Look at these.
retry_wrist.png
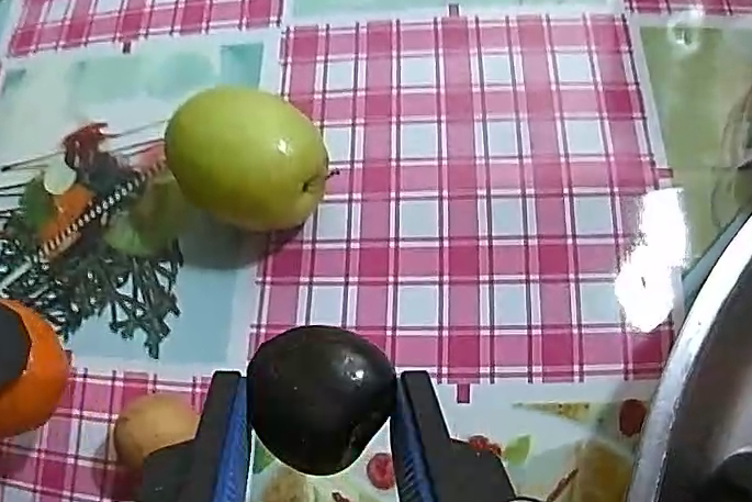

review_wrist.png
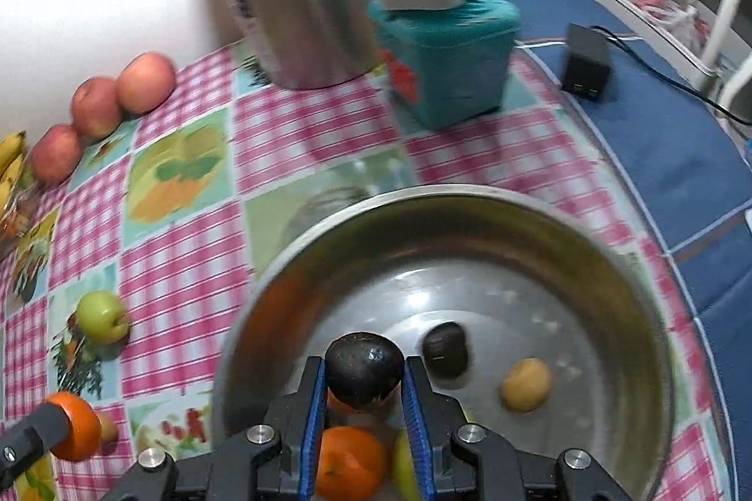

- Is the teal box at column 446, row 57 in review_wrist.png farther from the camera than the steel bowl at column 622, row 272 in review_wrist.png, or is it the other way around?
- the teal box
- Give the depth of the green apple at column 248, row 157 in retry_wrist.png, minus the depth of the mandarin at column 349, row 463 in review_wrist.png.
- 3.7cm
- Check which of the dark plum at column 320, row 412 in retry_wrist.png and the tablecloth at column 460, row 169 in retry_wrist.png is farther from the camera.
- the tablecloth
